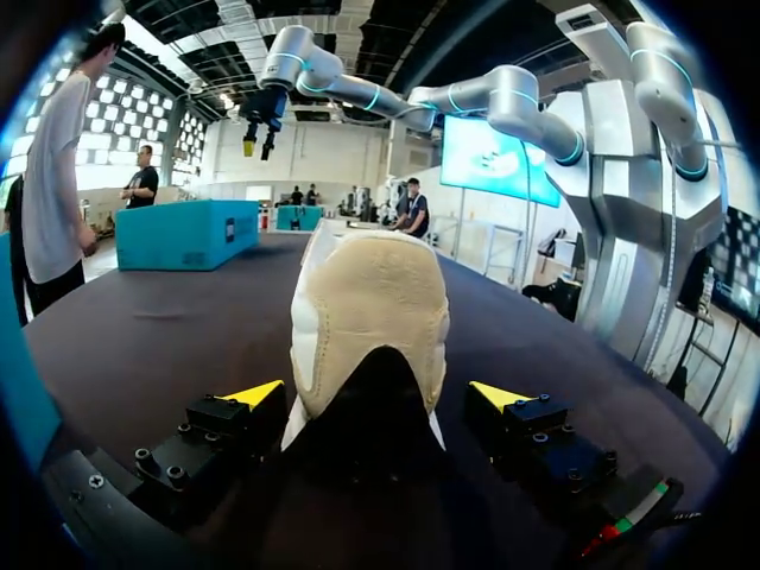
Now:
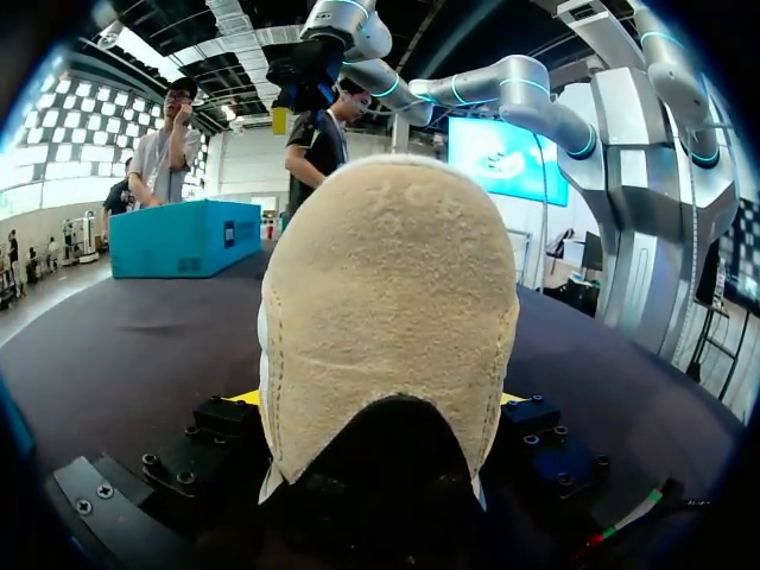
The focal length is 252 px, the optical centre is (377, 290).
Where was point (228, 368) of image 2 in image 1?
[239, 348]
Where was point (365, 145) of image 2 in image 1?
[362, 136]
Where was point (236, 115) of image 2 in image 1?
[235, 104]
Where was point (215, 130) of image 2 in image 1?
[213, 118]
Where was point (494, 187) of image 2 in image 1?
[487, 185]
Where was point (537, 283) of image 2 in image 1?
[526, 280]
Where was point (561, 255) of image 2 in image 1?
[552, 254]
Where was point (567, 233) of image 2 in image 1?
[559, 233]
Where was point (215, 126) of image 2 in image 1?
[213, 114]
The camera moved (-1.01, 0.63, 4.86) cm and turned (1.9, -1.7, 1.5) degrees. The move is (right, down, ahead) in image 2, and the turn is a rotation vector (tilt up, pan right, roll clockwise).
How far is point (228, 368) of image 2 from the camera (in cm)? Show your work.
In image 1: (239, 348)
Lens distortion: too large to triangulate
Depth ~ 15.7 cm
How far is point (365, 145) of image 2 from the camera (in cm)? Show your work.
In image 1: (362, 136)
Lens distortion: too large to triangulate
Depth ~ 608.0 cm
